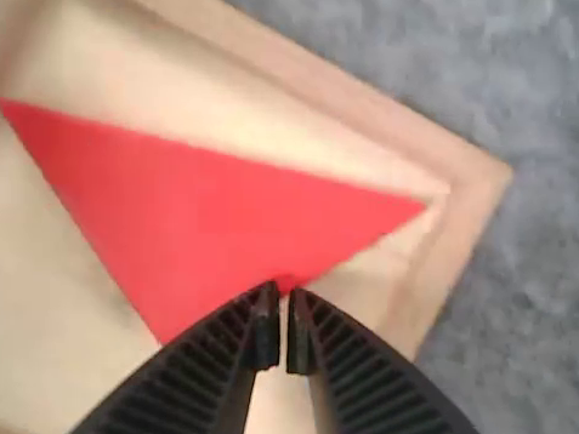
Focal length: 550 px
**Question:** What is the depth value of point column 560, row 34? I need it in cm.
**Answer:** 13.1 cm

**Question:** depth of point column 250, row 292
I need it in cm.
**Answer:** 11.5 cm

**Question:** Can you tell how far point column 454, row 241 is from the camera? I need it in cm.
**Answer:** 12.7 cm

